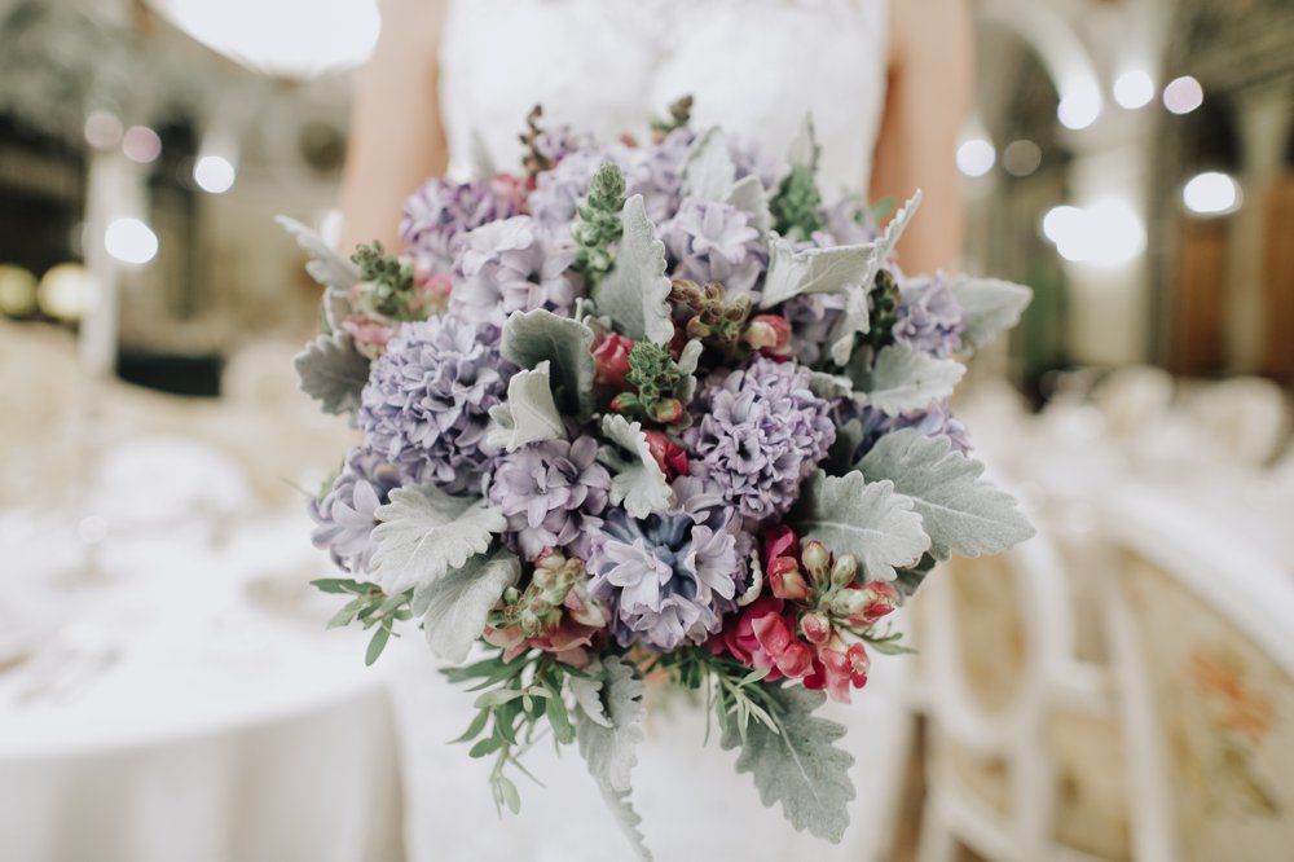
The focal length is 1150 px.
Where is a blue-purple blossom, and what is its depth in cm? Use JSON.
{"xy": [435, 401], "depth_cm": 48.7}
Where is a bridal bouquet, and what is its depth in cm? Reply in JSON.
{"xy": [650, 447], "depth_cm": 48.5}
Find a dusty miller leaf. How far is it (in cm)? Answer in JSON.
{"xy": [616, 744], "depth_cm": 49.5}
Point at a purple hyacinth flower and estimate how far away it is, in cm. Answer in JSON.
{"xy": [551, 496], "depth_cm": 48.6}
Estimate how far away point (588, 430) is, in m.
0.521
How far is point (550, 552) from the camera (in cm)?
49.5
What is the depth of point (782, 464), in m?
0.481
